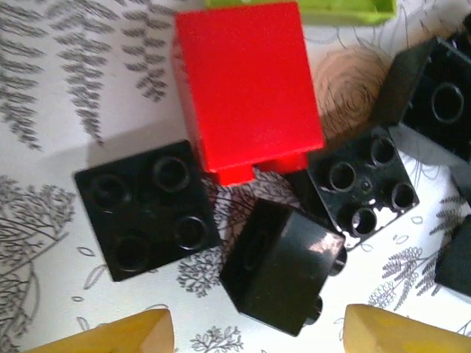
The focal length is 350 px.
In this frame rotated by 180 degrees, is the lime green lego seen at column 327, row 2 to the left or right of the red two-by-two plastic brick seen at column 242, row 70?
Left.
To swap the red two-by-two plastic brick seen at column 242, row 70 and the lime green lego seen at column 327, row 2, which way should someone at the camera slide the red two-by-two plastic brick seen at column 242, row 70, right or left?
Right.
Which of the lime green lego seen at column 327, row 2 or the red two-by-two plastic brick seen at column 242, row 70 has the larger y coordinate if y increases downward in the image?
The red two-by-two plastic brick.
